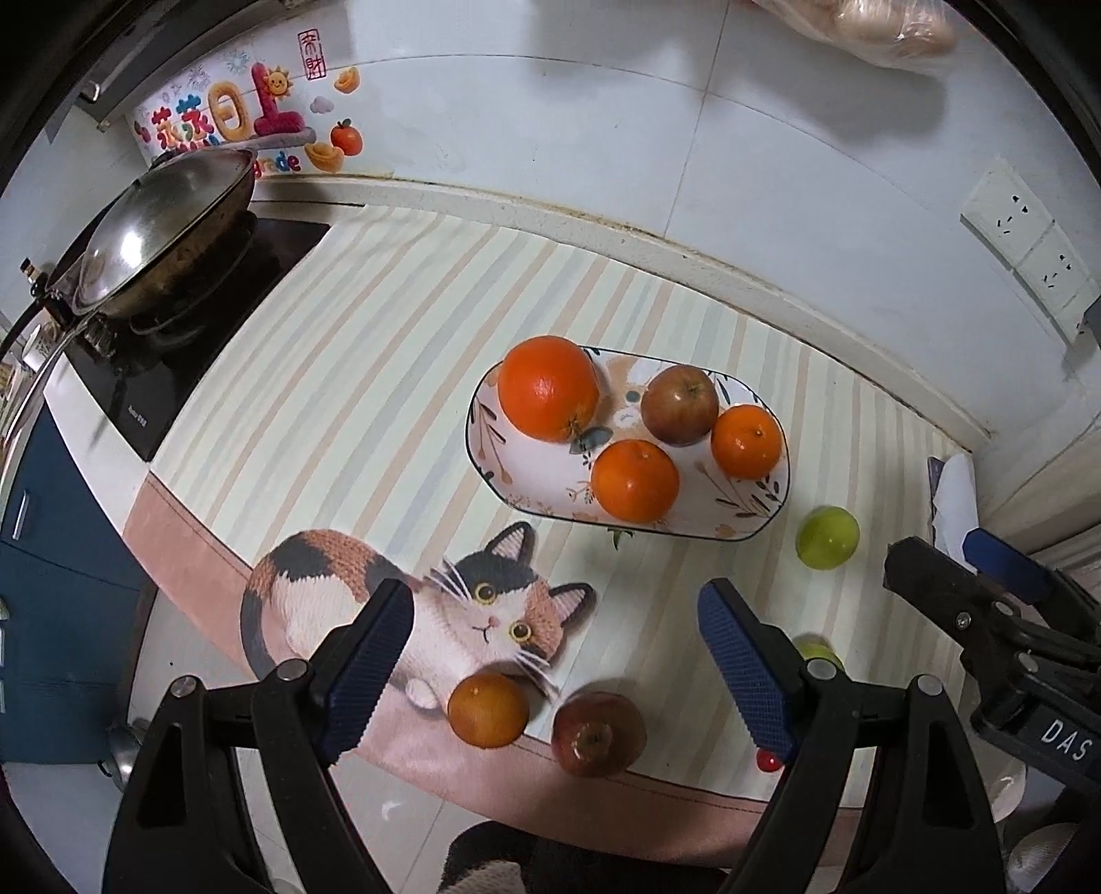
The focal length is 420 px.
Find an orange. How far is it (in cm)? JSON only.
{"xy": [548, 389], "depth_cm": 28.6}
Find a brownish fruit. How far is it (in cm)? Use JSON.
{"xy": [598, 737], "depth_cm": 22.0}
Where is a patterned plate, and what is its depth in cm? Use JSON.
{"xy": [537, 476], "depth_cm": 33.1}
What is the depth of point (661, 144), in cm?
30.5
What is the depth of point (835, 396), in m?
0.395
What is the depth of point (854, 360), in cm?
40.4
